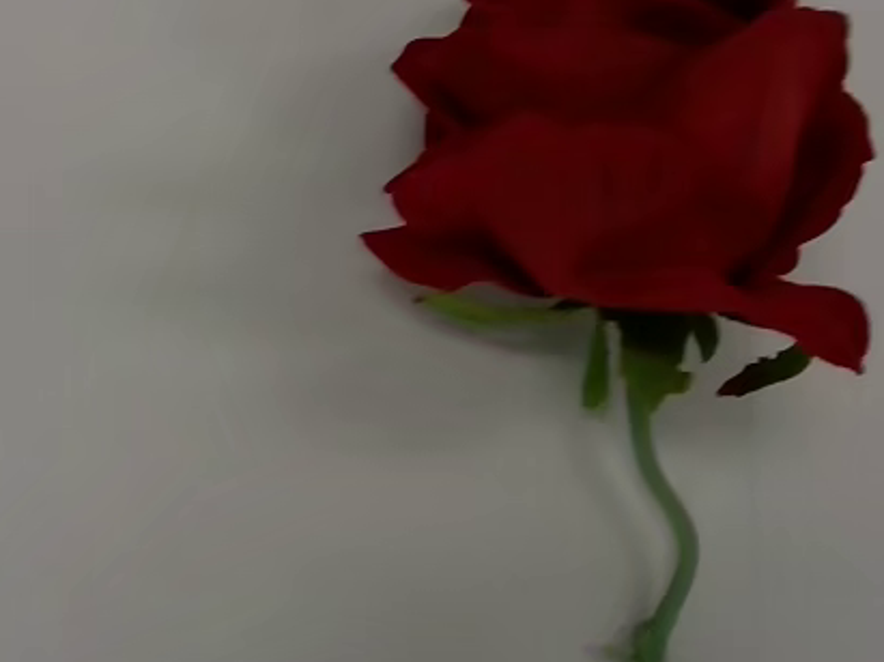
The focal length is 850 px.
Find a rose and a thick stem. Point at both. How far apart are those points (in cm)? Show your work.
Rose: at (672, 117), depth: about 11.9 cm
Thick stem: at (650, 648), depth: about 19.1 cm
Difference across the image: about 10.5 cm
Depth difference = 19.1 - 11.9 = 7.2 cm
Distance = sqrt(difference across the image^2 + depth difference^2) = sqrt(10.5^2 + 7.2^2) = 12.7 cm
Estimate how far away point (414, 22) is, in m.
0.18
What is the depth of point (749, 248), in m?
0.14
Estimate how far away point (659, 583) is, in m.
0.19
